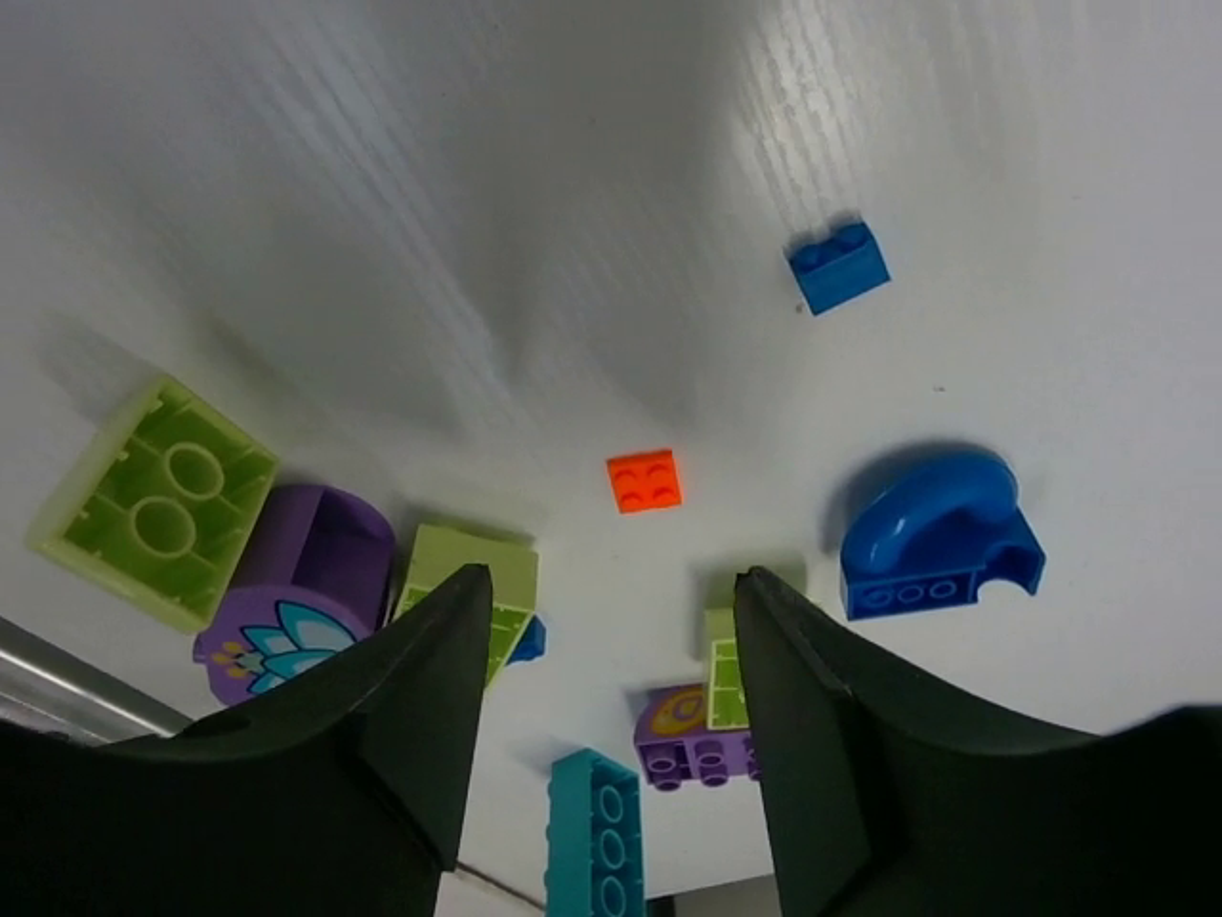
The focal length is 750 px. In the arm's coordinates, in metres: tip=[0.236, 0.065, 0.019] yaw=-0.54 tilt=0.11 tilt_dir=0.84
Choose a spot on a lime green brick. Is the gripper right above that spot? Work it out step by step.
Lime green brick: at (728, 702)
Where the gripper would land: (607, 448)
Offset right in the picture ≈ 0.033 m
Offset up in the picture ≈ -0.083 m
Picture right, in the arm's axes = (cos(yaw), sin(yaw)) = (cos(-0.54), sin(-0.54)) = (0.858, -0.514)
Picture up, in the arm's axes = (-sin(yaw), cos(yaw)) = (0.514, 0.858)
Move = offset right · picture right + offset up · picture up = 0.033 · (0.858, -0.514) + (-0.083) · (0.514, 0.858) = (-0.014, -0.088) m
New position = tip + move = (0.236, 0.065) + (-0.014, -0.088) = (0.222, -0.023) m
Distance to move = √((-0.014)² + (-0.088)²) = 0.089 m
Lined up (within 0.02 m)? 0.089 ≥ 0.02, so no
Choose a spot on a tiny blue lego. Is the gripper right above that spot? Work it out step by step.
Tiny blue lego: at (837, 268)
Where the gripper would land: (607, 448)
Offset right in the picture ≈ 0.043 m
Offset up in the picture ≈ 0.049 m
Picture right, in the arm's axes = (cos(yaw), sin(yaw)) = (cos(-0.54), sin(-0.54)) = (0.858, -0.514)
Picture up, in the arm's axes = (-sin(yaw), cos(yaw)) = (0.514, 0.858)
Move = offset right · picture right + offset up · picture up = 0.043 · (0.858, -0.514) + 0.049 · (0.514, 0.858) = (0.062, 0.020) m
New position = tip + move = (0.236, 0.065) + (0.062, 0.020) = (0.298, 0.085) m
Distance to move = √(0.062² + 0.020²) = 0.065 m
Lined up (within 0.02 m)? 0.065 ≥ 0.02, so no
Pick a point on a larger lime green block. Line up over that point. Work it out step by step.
Larger lime green block: at (155, 511)
Where the gripper would land: (607, 448)
Offset right in the picture ≈ -0.090 m
Offset up in the picture ≈ 0.010 m (measured in the arm's xy plane; from this camera angle, the point appears below the landing spot)
Picture right, in the arm's axes = (cos(yaw), sin(yaw)) = (cos(-0.54), sin(-0.54)) = (0.858, -0.514)
Picture up, in the arm's axes = (-sin(yaw), cos(yaw)) = (0.514, 0.858)
Move = offset right · picture right + offset up · picture up = -0.090 · (0.858, -0.514) + 0.010 · (0.514, 0.858) = (-0.072, 0.055) m
New position = tip + move = (0.236, 0.065) + (-0.072, 0.055) = (0.164, 0.120) m
Distance to move = √((-0.072)² + 0.055²) = 0.091 m
Lined up before the move (within 0.02 m)? 0.091 ≥ 0.02, so no
